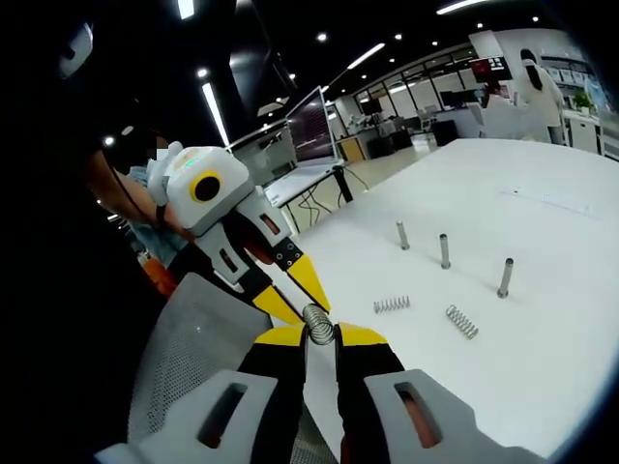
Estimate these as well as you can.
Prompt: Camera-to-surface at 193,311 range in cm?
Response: 24.5

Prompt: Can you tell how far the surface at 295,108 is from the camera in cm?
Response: 66.2

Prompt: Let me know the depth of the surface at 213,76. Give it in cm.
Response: 243.0

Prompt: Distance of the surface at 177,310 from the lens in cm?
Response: 22.3

